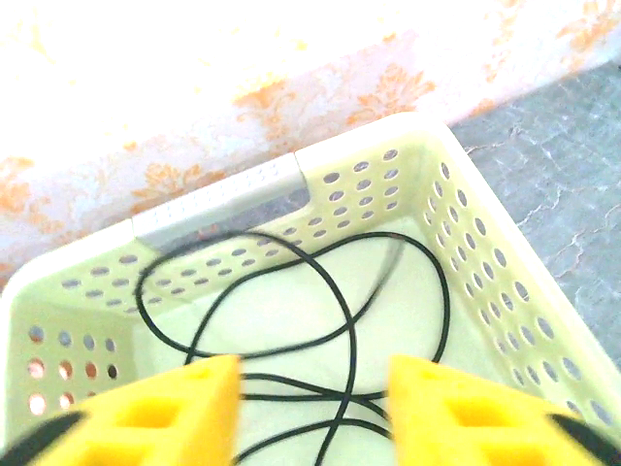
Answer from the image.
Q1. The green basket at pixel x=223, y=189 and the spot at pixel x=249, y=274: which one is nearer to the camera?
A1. The green basket at pixel x=223, y=189 is in front.

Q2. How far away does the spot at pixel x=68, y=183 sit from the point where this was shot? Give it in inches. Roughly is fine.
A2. That's 8 inches.

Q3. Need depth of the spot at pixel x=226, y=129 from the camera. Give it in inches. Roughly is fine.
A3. It's about 8 inches away.

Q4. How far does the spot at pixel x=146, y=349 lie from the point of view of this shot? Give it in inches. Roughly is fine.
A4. 9 inches.

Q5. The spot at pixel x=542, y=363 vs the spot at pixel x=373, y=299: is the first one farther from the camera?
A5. nope

